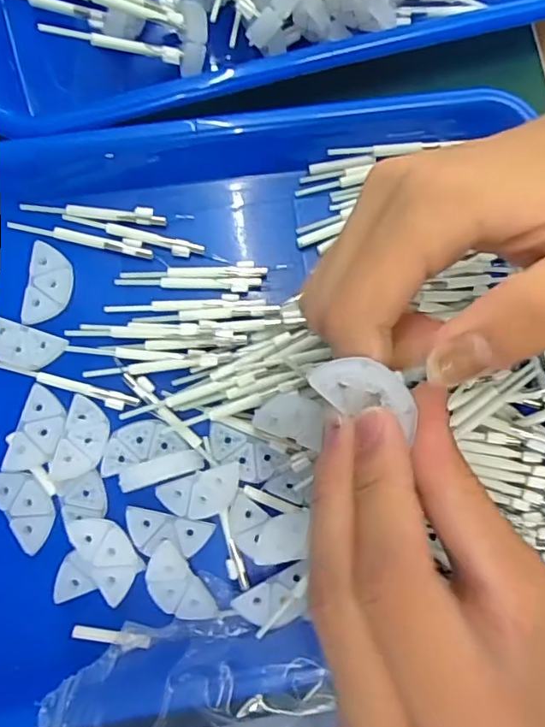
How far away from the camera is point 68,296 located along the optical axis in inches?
10.22

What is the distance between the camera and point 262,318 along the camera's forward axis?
0.853ft

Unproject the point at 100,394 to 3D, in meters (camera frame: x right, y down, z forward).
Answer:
(-0.080, 0.014, 0.257)

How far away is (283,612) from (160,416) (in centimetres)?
10.1

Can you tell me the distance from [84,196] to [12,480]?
0.451 ft

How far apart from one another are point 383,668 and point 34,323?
20.6cm

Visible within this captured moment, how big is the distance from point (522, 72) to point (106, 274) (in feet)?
0.82

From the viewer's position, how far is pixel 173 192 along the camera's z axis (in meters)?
0.27

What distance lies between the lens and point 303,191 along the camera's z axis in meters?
0.28

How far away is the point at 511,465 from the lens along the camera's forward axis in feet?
0.82

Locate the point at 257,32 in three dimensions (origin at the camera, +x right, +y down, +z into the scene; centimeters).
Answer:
(-0.7, -15.6, 25.9)

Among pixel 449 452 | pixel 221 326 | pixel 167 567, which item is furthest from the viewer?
pixel 221 326

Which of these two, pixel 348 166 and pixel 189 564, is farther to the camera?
pixel 348 166

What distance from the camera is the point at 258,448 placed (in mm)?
254

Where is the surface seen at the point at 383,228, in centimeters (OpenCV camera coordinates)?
(3.3, -4.0, 16.5)

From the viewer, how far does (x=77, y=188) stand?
26.8 cm

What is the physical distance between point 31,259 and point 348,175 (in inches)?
6.25

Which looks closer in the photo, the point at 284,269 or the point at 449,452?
the point at 449,452

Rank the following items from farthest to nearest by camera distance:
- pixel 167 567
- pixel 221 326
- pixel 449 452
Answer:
pixel 221 326
pixel 167 567
pixel 449 452

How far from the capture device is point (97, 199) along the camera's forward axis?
0.884 feet

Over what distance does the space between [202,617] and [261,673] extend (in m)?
0.04

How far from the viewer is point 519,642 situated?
145 millimetres
